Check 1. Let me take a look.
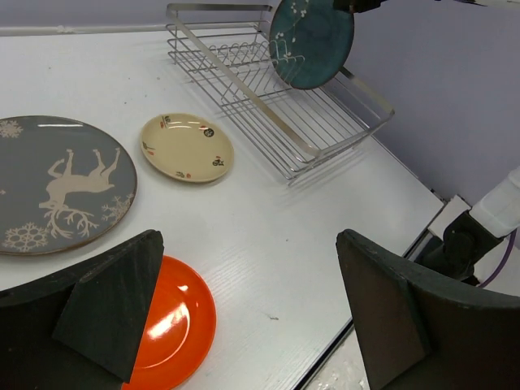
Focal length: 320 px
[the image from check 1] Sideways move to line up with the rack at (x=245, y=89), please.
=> 21 mm left
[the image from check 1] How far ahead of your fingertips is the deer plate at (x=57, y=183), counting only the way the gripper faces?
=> 185 mm
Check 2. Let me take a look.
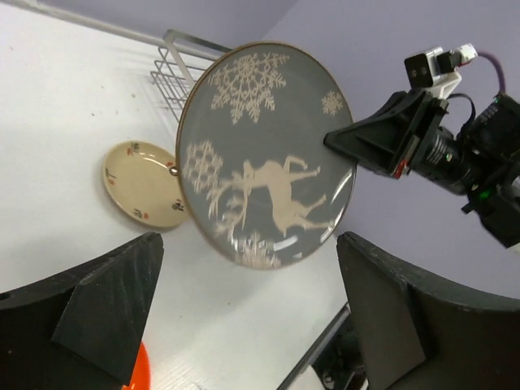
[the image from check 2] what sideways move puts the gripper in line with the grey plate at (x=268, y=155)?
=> 12 mm right
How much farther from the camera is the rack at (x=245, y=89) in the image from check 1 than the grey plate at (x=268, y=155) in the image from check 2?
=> 203 mm
